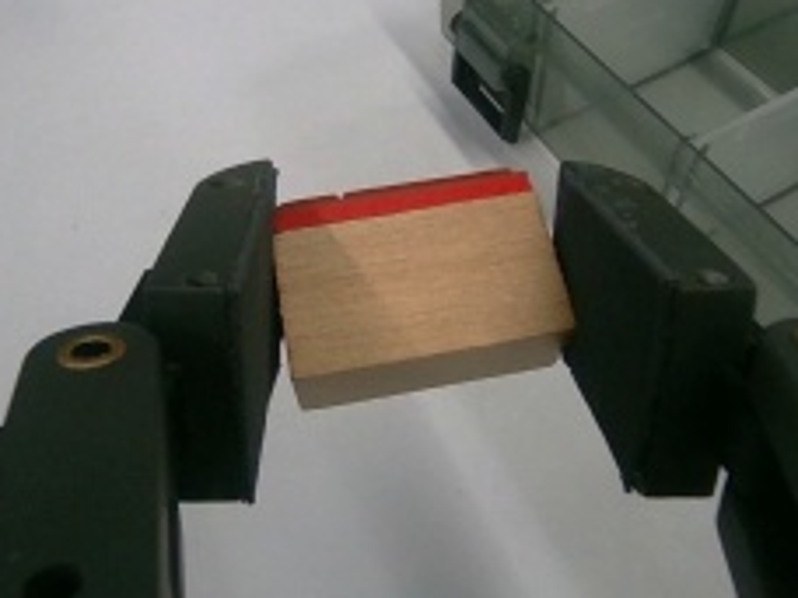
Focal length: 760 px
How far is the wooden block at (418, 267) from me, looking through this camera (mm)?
Roughly 97 mm from the viewpoint.
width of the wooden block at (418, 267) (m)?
Looks like 0.035 m.
